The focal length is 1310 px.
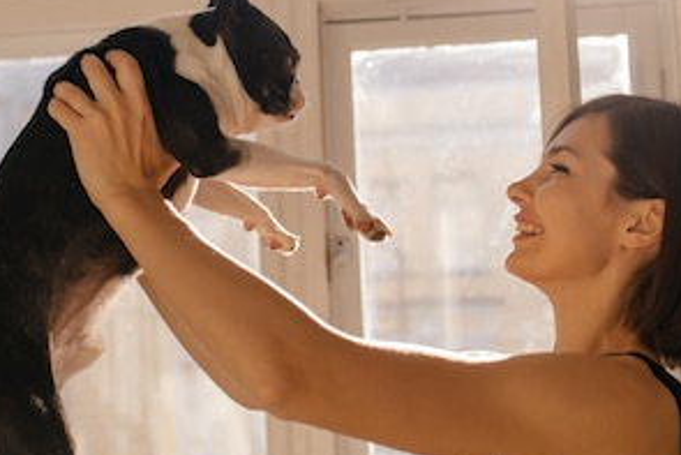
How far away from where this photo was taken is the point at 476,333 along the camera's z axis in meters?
2.39

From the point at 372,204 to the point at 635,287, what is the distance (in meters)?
1.25

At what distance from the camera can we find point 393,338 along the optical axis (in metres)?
2.40

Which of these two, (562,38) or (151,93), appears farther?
(562,38)

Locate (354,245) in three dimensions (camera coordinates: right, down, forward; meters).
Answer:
(0.02, 0.03, 2.40)

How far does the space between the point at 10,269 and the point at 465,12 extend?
147cm

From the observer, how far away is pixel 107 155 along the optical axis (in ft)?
3.48

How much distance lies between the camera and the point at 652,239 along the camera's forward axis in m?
1.18

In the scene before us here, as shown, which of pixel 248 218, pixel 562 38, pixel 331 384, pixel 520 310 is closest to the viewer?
pixel 331 384

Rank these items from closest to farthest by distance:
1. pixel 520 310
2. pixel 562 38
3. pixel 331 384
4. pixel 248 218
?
pixel 331 384 → pixel 248 218 → pixel 562 38 → pixel 520 310

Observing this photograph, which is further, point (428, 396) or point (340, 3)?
point (340, 3)

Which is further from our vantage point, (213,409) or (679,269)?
(213,409)

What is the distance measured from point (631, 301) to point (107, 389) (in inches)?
56.4

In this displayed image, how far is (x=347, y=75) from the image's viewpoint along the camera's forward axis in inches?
96.0

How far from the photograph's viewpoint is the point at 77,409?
2443 mm

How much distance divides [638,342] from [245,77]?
0.43 meters

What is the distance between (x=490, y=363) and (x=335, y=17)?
4.80 feet

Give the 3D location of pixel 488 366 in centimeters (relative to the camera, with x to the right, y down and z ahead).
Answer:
(12, 11, 105)

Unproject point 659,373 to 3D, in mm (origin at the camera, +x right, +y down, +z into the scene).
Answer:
(264, 121, 1120)

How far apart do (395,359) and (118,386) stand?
1.48m

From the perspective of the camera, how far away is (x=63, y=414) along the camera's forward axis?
110 centimetres

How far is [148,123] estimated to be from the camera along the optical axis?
1096 millimetres

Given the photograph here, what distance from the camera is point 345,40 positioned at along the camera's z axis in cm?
244
